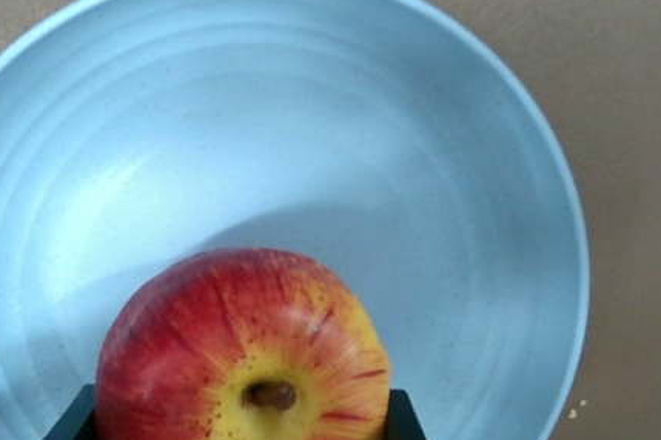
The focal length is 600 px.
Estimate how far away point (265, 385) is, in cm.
13.0
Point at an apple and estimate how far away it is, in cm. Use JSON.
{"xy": [244, 368], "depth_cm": 12.7}
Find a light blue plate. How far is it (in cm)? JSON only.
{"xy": [288, 103], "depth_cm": 18.0}
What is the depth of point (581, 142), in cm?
20.2
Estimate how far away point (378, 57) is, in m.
0.17
